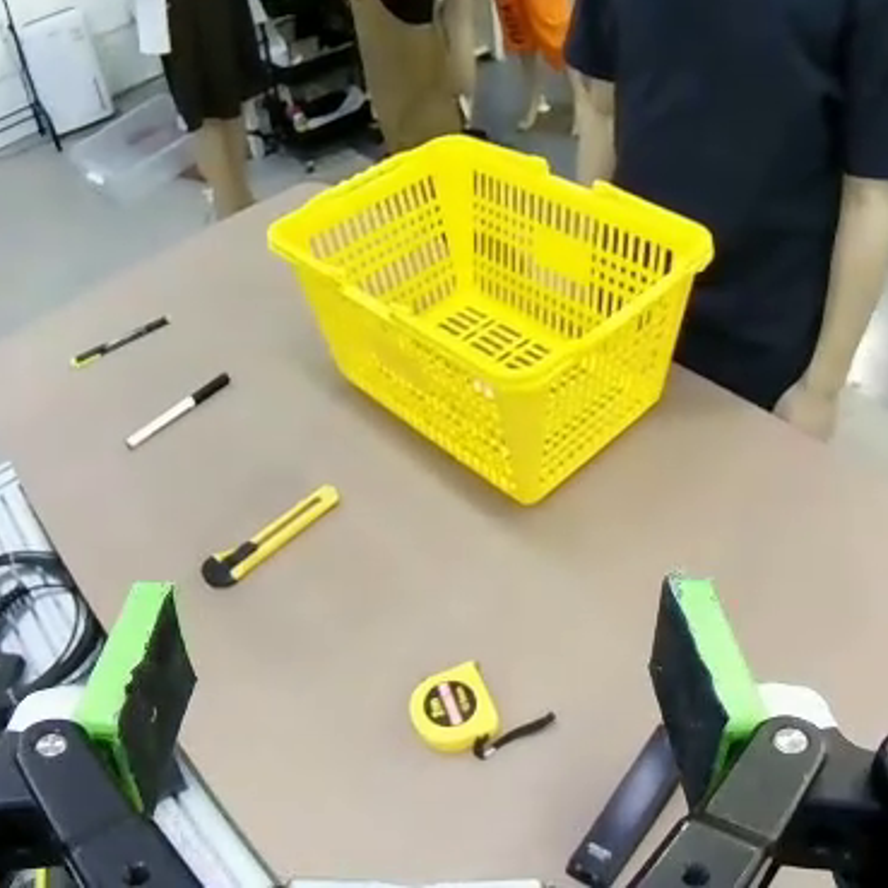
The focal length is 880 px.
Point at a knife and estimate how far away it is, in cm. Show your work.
Pixel: (270, 535)
Opposite edges: (205, 581), (337, 498)
Apparent size = √((337 − 205)² + (581 − 498)²) = 156 px
Physical size ≈ 14.2 cm
Distance from the camera = focal length × physical size ÷ apparent size = 880 × 14.2 ÷ 156 = 80.1 cm
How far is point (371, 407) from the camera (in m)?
0.888
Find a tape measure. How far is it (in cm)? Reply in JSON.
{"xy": [453, 706], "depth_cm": 59.4}
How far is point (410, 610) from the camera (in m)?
0.691
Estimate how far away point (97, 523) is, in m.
0.810
